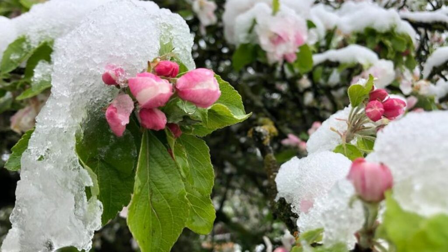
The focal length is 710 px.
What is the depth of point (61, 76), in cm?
32.5
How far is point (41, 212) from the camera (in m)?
0.308
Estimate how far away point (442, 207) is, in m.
0.224
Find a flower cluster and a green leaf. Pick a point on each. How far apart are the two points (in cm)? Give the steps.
Flower cluster: at (157, 94), depth: about 29.9 cm
Green leaf: at (157, 198), depth: about 31.5 cm
Gap in the image plane: about 4.5 cm
Depth gap = 31.5 - 29.9 = 1.6 cm
Total distance = sqrt(gap in the image plane^2 + depth gap^2) = sqrt(4.5^2 + 1.6^2) = 4.8 cm
